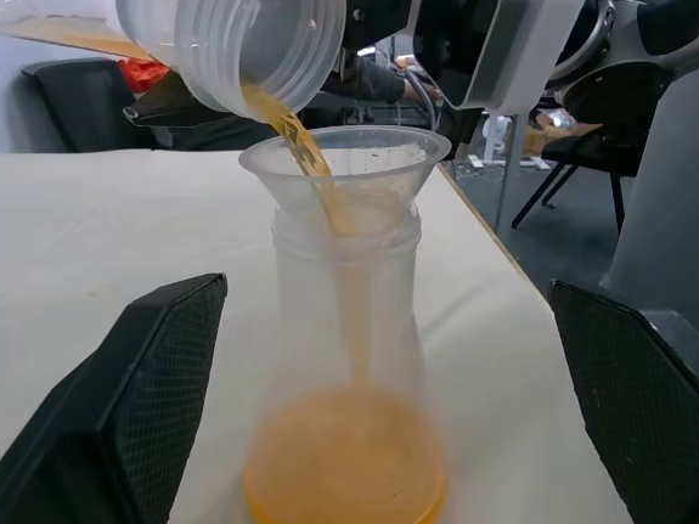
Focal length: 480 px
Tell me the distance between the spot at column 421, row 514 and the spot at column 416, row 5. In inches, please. 7.4 in
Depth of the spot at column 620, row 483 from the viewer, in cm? 7.6 cm
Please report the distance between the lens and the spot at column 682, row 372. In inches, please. 2.5 in
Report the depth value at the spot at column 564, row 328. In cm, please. 9.6 cm
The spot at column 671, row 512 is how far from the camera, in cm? 6.5 cm
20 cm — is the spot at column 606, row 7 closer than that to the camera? nope
